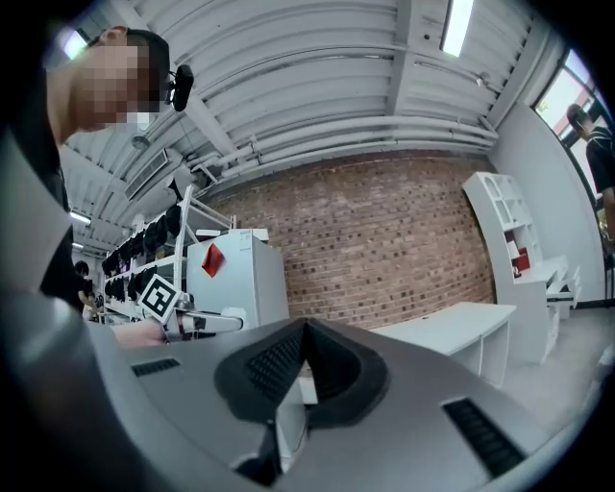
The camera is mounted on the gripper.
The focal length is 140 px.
more distant of the surface at x=186, y=327 / the surface at x=281, y=126	the surface at x=281, y=126
the surface at x=292, y=118 depth	1.3 m
the surface at x=273, y=137/the surface at x=374, y=163 closer to camera	the surface at x=273, y=137
depth to the surface at x=380, y=272	1.1 m
depth at the surface at x=347, y=172	1.4 m
estimated 3D distance, the surface at x=186, y=327 to the surface at x=380, y=272	1.2 m
distance between the surface at x=292, y=118 and the surface at x=374, y=163	1.0 m
